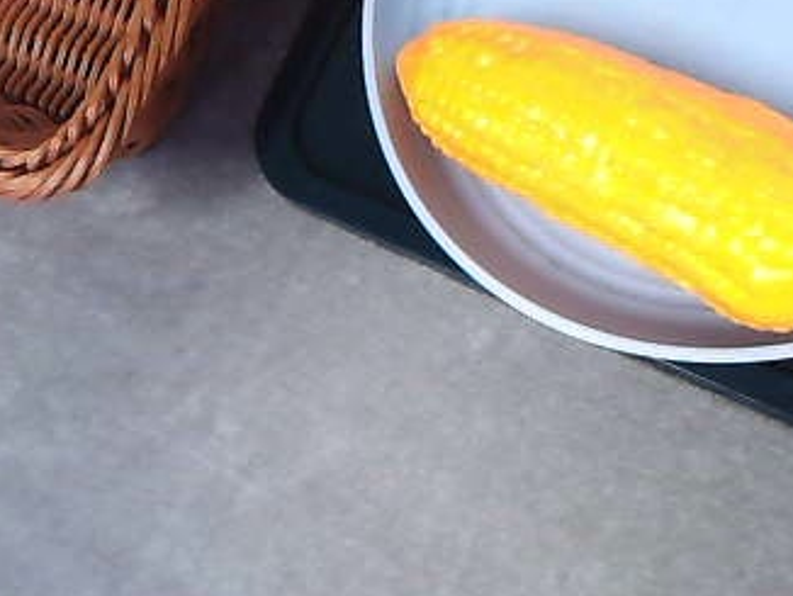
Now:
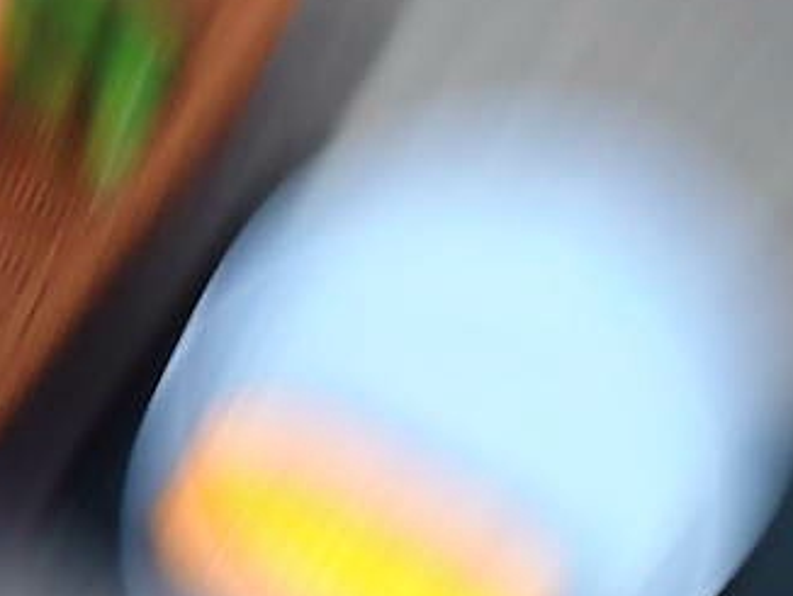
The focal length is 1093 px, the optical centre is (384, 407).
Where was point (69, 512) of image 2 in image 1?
[275, 146]
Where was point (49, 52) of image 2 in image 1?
out of view
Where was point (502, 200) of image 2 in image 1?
out of view
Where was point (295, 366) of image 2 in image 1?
out of view
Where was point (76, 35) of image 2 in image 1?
out of view
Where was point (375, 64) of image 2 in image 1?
out of view
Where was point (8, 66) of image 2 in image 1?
out of view
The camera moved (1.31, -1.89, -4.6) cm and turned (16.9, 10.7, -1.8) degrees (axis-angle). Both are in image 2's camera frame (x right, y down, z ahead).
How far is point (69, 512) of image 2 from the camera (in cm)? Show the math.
Match in image 1: (275, 146)
Lens distortion: small
With the camera's turn undone = (275, 146) rotated by (-16.9, -10.7, 1.8) degrees = (70, 464)
Shift in y = 464 - 512 = -48 px
Pixels from centre = 464 - 407 = 57 px
Depth = (focal length · move down - pixels from centre · move ahead) / shift = (1093 · (-1.89) - 57 · (-4.6)) / (-48) = (-2065.77 - (-262.2)) / (-48) = -1803.57 / (-48) = 37.6 cm
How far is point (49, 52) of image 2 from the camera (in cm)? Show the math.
Match in image 1: out of view, so can't triangulate
Estimated depth ≈ 42.3 cm
